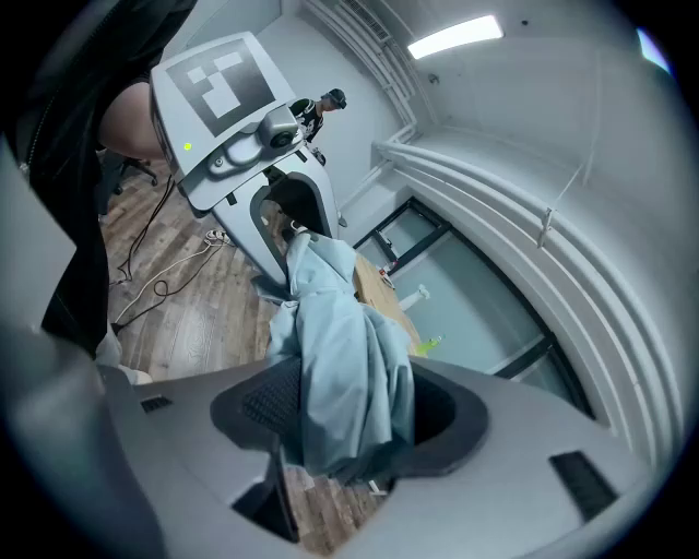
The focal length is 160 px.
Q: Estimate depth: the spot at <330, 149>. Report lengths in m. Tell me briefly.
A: Approximately 2.36 metres.
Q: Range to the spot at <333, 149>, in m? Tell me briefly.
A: Close to 2.38 metres.
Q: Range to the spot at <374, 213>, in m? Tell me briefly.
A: 2.54 metres, roughly.
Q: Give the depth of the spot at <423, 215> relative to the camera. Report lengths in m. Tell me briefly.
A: About 2.28 metres from the camera.
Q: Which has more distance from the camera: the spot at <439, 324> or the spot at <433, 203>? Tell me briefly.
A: The spot at <433, 203>, I'd say.
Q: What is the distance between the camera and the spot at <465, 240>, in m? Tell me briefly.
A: About 1.74 metres from the camera.
